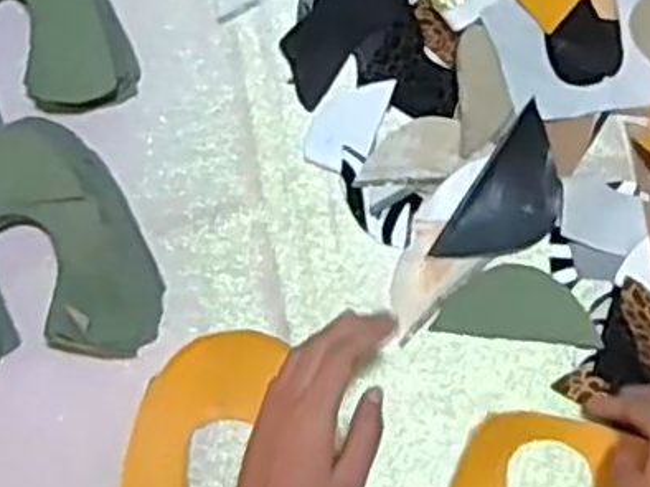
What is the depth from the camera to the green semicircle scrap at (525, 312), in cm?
68.5
